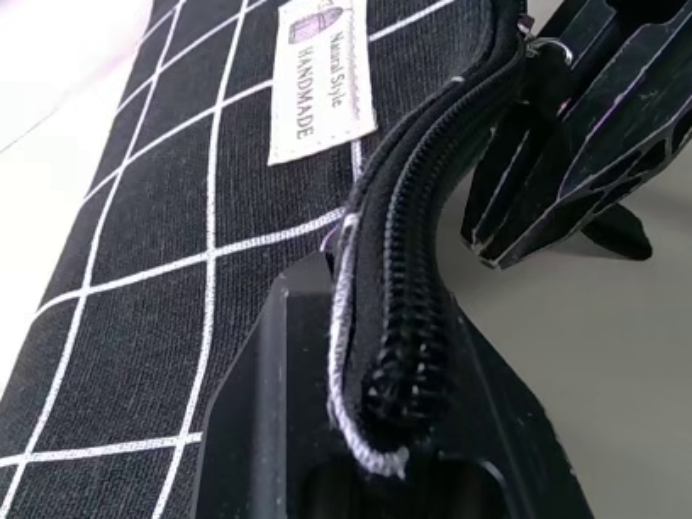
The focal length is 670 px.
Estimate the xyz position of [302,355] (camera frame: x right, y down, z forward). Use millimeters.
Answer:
(-5, 10, 69)

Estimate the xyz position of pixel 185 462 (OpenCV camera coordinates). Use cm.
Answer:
(-2.7, 3.4, 11.2)

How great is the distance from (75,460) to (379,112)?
3.41 inches

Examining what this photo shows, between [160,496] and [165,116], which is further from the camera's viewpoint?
[165,116]

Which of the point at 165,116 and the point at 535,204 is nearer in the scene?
the point at 535,204

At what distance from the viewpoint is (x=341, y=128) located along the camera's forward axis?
129mm

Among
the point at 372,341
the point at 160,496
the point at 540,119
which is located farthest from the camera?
the point at 540,119

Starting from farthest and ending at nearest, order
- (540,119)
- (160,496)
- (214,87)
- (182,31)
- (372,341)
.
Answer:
(182,31) → (214,87) → (540,119) → (160,496) → (372,341)

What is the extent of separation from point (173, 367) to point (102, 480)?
2.4 cm

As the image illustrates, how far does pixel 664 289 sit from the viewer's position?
162mm

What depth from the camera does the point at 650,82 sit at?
12.5cm

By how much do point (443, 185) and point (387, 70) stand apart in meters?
0.05

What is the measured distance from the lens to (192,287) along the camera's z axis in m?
0.13

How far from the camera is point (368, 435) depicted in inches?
2.41

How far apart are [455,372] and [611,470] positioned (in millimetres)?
81

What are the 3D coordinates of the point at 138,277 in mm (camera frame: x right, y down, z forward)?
(-45, 4, 143)

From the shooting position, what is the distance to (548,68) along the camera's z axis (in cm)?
13.3

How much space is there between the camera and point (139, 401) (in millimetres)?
125

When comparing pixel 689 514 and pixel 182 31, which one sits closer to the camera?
pixel 689 514

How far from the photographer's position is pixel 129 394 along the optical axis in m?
0.13

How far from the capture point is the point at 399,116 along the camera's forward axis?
119 mm

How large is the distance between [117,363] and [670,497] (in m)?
0.11
